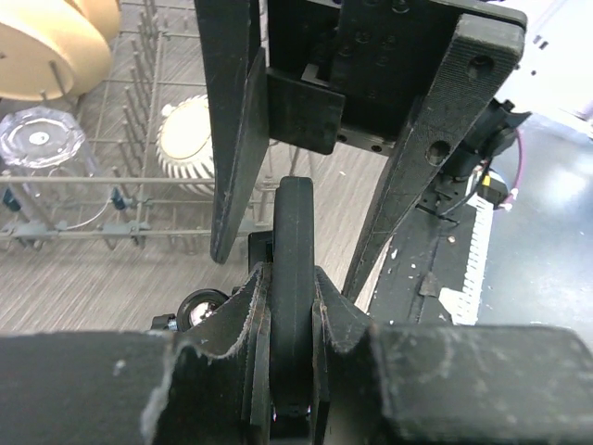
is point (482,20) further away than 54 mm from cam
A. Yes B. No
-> A
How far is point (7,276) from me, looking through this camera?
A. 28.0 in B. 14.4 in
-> B
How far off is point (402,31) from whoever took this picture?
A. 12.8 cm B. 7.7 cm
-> A
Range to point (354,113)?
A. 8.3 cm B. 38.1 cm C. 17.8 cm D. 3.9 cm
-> C
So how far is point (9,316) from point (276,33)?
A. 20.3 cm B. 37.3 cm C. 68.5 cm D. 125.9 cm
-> B
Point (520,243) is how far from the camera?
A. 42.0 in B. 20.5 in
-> B
